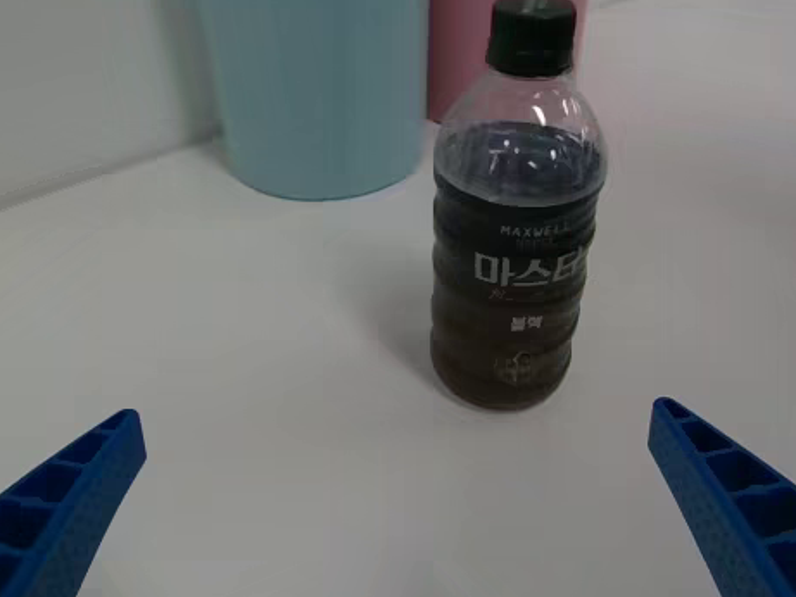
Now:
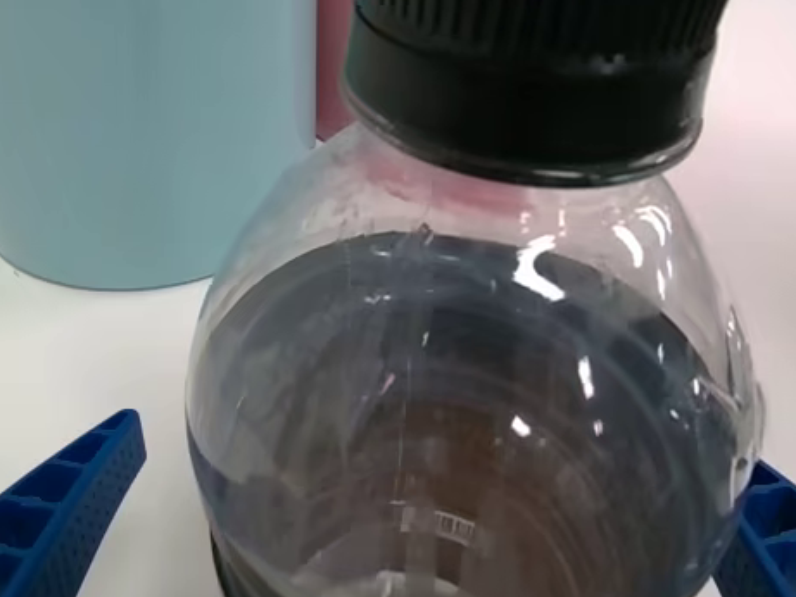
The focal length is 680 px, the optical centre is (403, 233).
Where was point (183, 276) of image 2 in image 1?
[355, 192]
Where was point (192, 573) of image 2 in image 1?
[385, 312]
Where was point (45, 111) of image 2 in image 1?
[294, 95]
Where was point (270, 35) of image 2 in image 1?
[407, 50]
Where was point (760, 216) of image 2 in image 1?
[719, 154]
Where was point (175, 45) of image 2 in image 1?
[361, 58]
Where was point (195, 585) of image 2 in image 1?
[388, 316]
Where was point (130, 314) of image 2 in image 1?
[328, 212]
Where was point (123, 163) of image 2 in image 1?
[330, 122]
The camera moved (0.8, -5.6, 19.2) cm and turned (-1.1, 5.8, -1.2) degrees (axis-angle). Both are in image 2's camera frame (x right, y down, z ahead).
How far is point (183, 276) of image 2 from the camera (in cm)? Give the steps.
Match in image 1: (355, 192)
Lens distortion: small
Corrected for the turn = (355, 192) rotated by (1.1, -5.8, 1.2) degrees = (286, 177)
Parallax in x = 286 − 183 = 103 px
Pixels from centre = 286 − 403 = -117 px
Depth = (focal length × move right − pixels from centre × move ahead) / parallax = (680 × 0.8 − (-117) × 19.2) / 103 = (544 − (-2246.4)) / 103 = 2790.4 / 103 = 27.1 cm
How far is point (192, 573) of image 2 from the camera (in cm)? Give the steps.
Match in image 1: (385, 312)
Lens distortion: small
Corrected for the turn = (385, 312) rotated by (1.1, -5.8, 1.2) degrees = (314, 298)
Parallax in y = 298 − 573 = -275 px
Pixels from centre = 298 − 233 = 65 px
Depth = (focal length × move down − pixels from centre × move ahead) / parallax = (680 × (-5.6) − 65 × 19.2) / (-275) = (-3808 − 1248) / (-275) = -5056 / (-275) = 18.4 cm
